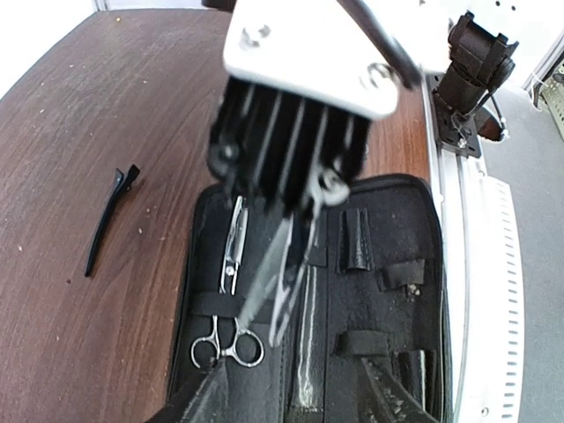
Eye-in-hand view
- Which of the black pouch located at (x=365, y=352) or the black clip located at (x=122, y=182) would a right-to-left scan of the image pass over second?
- the black clip
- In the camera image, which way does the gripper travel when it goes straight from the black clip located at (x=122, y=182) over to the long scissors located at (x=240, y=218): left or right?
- right
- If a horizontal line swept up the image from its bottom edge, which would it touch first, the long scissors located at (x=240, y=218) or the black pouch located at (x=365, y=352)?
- the black pouch
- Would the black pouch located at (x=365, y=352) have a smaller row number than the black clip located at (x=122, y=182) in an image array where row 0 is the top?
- no
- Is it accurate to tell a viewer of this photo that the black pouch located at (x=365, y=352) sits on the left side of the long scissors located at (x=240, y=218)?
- no
